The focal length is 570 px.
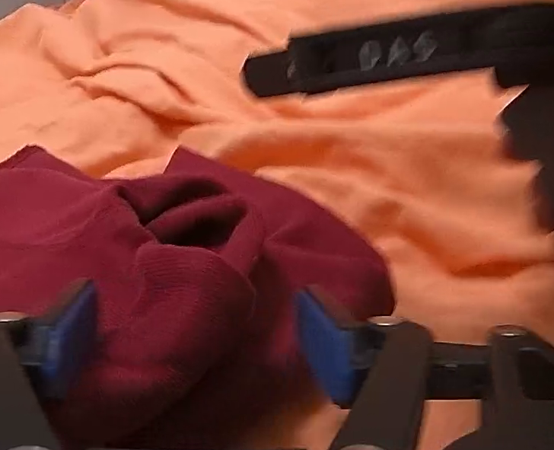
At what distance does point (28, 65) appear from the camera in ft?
1.732

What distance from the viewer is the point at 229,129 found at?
0.371m

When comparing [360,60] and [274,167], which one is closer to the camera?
[360,60]

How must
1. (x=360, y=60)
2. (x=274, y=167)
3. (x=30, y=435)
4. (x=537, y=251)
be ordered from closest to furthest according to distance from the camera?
(x=30, y=435), (x=360, y=60), (x=537, y=251), (x=274, y=167)

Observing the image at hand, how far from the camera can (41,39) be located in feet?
1.813

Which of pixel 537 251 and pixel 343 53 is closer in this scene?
pixel 343 53

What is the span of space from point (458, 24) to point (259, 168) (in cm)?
21.5

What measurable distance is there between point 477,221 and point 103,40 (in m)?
0.437

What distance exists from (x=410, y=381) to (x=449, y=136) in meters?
0.263

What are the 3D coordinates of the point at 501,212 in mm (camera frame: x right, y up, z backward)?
(118, 4, -285)

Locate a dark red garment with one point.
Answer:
(6, 243)

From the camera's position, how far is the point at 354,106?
0.410 m

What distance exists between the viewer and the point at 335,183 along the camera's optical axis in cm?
32.2

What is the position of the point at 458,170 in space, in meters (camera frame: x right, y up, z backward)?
(0.106, 0.030, -0.321)

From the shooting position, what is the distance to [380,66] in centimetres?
16.9

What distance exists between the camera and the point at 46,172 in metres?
0.295

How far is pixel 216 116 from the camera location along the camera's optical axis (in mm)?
388

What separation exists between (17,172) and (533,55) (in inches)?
10.31
